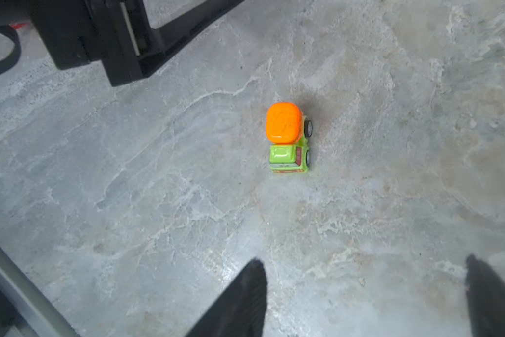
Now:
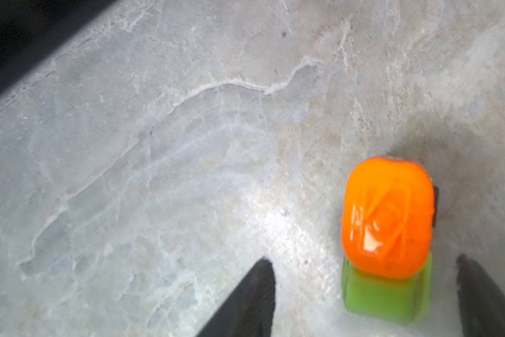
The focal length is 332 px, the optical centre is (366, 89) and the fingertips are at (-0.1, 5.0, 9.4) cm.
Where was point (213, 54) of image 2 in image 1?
[206, 81]
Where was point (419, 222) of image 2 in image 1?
[293, 120]
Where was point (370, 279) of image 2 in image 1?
[277, 145]
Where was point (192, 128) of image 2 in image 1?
[196, 116]
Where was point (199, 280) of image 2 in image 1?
[202, 188]
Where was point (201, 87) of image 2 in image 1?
[200, 96]
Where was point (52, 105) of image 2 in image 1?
[115, 117]
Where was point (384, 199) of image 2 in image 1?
[280, 113]
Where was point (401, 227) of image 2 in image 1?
[286, 121]
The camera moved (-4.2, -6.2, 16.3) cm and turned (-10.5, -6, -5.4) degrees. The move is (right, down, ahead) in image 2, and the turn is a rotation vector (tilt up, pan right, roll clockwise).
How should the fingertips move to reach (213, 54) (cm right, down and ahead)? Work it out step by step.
Match in image 1: (206, 81)
Lens distortion: small, but non-square pixels can throw off triangulation
Estimated depth ≈ 14.8 cm
Right of the camera = (x - centre x) * depth / focal length = (213 - 366) * 14.8 / 332 = -6.8 cm
Down from the camera = (y - centre y) * depth / focal length = (54 - 89) * 14.8 / 332 = -1.6 cm
Offset = (right, down, depth) - fingertips = (-6.8, -1.6, 14.8) - (-0.1, 5.0, 9.4) = (-6.7, -6.6, 5.4) cm
Would closing now pinch that exact spot? no
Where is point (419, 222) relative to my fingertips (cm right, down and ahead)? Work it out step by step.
Match in image 1: (293, 120)
Lens distortion: small
With the camera's turn undone = (293, 120) rotated by (10.5, 6, 5.4) degrees = (329, 54)
Parallax in y = 54 - 222 = -168 px
Pixels from centre = 54 - 89 = -35 px
Depth = (focal length * move down - pixels from centre * move ahead) / parallax = (332 * (-6.2) - (-35) * 16.3) / (-168) = (-2058.4 - (-570.5)) / (-168) = -1487.9 / (-168) = 8.9 cm
Right of the camera ≈ 1.4 cm
Down from the camera ≈ 3.3 cm
Offset = (right, down, depth) - fingertips = (1.4, 3.3, 8.9) - (-0.1, 5.0, 9.4) = (1.5, -1.7, -0.5) cm
Would closing now pinch that exact spot? maybe
